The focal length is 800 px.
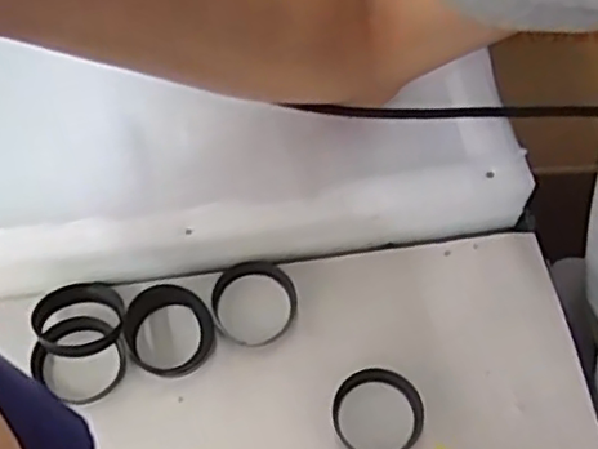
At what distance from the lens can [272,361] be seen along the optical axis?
403 mm

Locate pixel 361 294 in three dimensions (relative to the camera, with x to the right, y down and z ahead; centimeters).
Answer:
(3.3, 3.7, 42.2)

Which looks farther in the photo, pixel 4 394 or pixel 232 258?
pixel 232 258

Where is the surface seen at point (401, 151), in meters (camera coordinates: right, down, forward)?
(0.054, -0.038, 0.420)

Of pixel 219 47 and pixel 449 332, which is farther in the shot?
pixel 449 332

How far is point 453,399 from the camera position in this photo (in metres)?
0.39

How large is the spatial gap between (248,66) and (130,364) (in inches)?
6.14

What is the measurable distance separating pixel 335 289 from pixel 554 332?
0.12 m

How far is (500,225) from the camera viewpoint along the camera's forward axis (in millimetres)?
442

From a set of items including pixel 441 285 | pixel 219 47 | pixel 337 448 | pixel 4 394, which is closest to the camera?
pixel 4 394

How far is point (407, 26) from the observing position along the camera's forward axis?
0.39 meters

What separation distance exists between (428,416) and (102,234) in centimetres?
18.2

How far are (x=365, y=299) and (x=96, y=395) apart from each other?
0.473 ft

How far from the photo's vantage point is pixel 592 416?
15.32 inches

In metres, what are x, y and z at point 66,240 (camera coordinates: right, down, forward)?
(-0.112, 0.008, 0.389)

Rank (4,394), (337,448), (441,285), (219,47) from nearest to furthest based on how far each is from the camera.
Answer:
(4,394) < (219,47) < (337,448) < (441,285)

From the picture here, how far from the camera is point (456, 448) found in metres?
0.38

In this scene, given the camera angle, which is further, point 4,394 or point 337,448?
point 337,448

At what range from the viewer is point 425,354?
0.41m

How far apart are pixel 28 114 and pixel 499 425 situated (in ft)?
0.96

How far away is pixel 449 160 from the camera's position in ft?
1.37

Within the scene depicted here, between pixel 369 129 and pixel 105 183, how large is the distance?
0.484 ft

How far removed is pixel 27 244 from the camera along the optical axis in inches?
15.18
